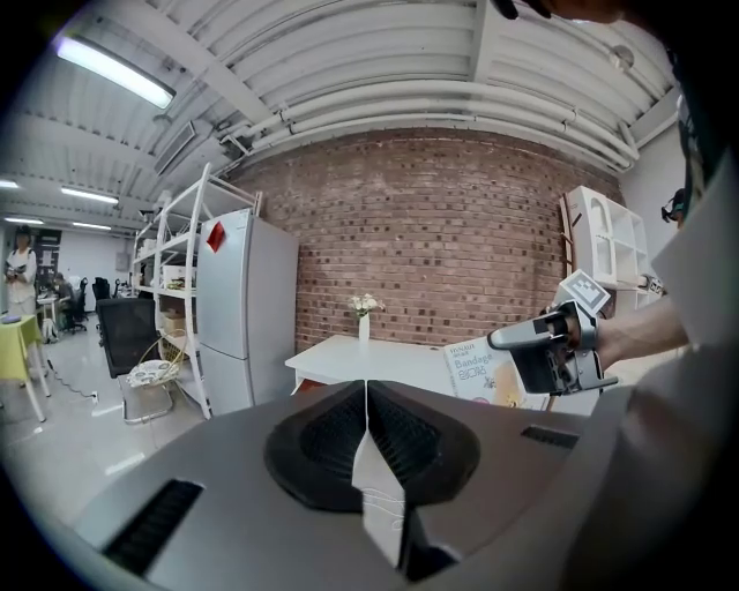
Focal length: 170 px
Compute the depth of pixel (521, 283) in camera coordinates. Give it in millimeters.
1054 mm or so.

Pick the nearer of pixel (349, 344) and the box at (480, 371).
Going with the box at (480, 371).

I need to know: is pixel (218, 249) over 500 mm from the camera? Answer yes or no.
yes

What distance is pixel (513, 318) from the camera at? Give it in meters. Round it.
It's about 1.07 m away.

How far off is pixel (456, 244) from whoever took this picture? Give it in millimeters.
That's 1157 mm.

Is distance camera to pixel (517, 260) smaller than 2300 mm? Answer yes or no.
yes

